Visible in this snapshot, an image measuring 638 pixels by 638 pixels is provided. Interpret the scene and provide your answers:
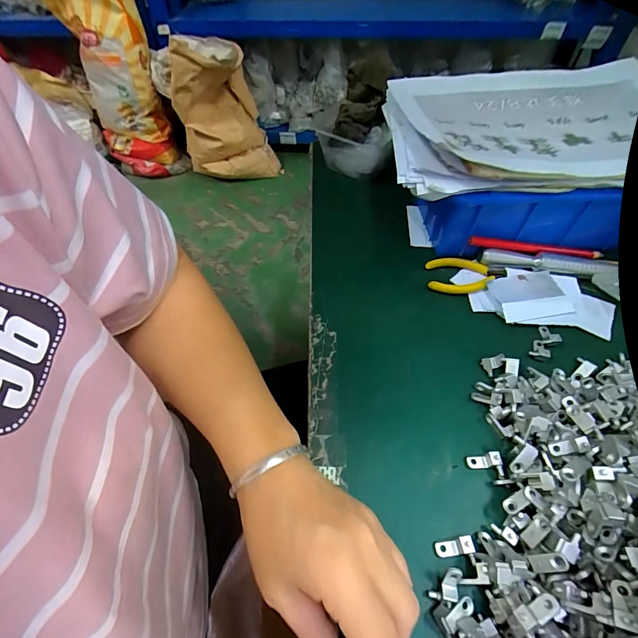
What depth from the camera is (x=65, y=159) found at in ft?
0.55

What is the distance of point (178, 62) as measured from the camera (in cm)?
154.1

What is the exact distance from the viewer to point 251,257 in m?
1.50

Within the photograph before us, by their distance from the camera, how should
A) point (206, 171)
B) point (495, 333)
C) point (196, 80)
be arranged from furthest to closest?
1. point (206, 171)
2. point (196, 80)
3. point (495, 333)

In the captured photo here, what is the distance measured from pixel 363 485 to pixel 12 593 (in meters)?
0.20

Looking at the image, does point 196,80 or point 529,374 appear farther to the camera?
point 196,80

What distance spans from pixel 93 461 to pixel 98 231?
117 mm

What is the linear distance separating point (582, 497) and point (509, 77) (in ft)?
1.48

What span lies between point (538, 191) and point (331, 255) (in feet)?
0.69

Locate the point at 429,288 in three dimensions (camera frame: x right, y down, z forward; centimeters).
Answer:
(11.6, -3.2, 37.1)

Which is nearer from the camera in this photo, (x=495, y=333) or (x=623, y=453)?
(x=623, y=453)

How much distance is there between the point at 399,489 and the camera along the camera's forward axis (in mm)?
263

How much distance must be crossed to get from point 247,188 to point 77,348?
1.76m

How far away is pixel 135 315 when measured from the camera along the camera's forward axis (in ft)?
0.78

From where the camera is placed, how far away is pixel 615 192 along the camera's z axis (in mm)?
335

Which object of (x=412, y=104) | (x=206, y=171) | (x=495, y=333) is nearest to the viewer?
(x=495, y=333)

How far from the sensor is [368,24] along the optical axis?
1550 mm

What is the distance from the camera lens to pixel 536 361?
1.069ft

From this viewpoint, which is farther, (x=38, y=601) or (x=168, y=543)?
(x=168, y=543)

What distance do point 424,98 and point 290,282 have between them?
0.97 m

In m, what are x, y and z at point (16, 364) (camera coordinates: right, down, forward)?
(-0.121, 0.018, 0.142)

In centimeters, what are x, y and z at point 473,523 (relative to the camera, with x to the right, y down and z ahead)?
(10.8, 14.4, 24.9)

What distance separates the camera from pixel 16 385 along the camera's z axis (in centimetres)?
14.1
